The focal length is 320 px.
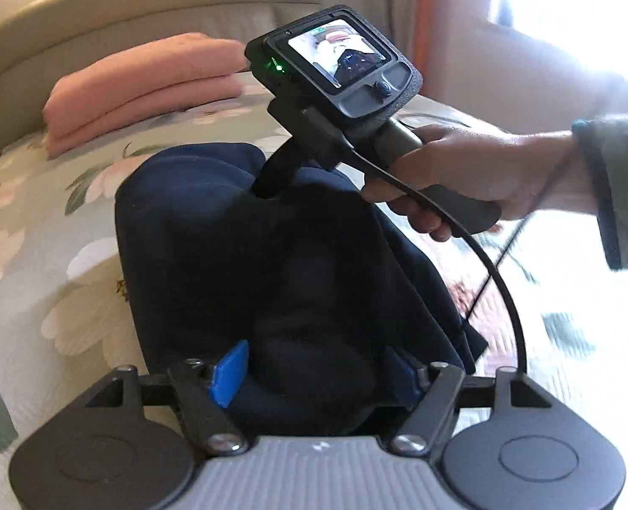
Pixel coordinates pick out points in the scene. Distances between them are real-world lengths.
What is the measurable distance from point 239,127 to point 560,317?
650mm

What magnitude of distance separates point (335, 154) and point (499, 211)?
11.3 centimetres

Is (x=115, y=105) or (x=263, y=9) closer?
(x=115, y=105)

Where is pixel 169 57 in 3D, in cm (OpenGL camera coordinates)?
(-38.5, 53.5, -66.3)

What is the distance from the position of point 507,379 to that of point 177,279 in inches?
6.85

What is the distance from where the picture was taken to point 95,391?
0.232 ft

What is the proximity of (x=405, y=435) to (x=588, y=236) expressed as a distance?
550 mm

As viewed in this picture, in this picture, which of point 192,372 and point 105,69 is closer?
point 192,372

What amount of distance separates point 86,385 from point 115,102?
753 mm

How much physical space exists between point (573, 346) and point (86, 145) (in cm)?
99.8

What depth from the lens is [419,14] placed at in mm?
1239

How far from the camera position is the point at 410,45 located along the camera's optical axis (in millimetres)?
1378

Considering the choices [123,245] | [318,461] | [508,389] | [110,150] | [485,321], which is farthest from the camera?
[110,150]

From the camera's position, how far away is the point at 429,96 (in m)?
1.564

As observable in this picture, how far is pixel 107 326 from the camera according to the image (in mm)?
229

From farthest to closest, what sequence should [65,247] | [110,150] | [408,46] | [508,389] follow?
[408,46], [110,150], [65,247], [508,389]

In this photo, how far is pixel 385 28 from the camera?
4.803ft

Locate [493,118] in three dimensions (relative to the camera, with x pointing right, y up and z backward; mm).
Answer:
(898, 707, -1303)

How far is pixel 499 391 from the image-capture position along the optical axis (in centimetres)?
7.4

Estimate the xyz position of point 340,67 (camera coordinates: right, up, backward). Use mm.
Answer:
(15, 111, -163)

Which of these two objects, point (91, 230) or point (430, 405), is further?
point (91, 230)

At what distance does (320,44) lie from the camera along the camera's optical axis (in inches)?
6.31

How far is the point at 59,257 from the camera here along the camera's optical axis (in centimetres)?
29.9
